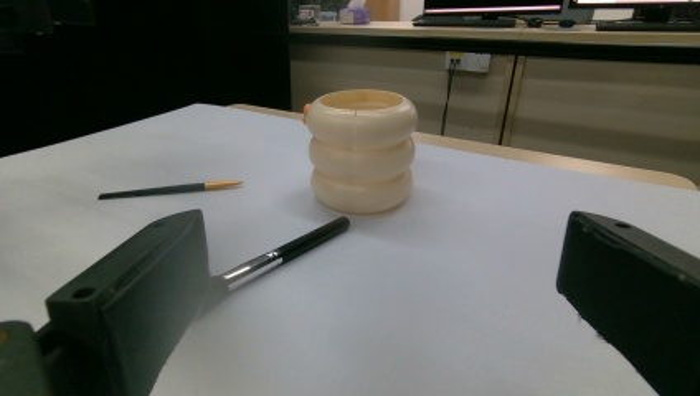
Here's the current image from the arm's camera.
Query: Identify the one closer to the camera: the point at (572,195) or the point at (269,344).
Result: the point at (269,344)
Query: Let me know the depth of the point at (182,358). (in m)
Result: approx. 0.206 m
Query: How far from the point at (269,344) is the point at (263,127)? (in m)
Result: approx. 0.422 m
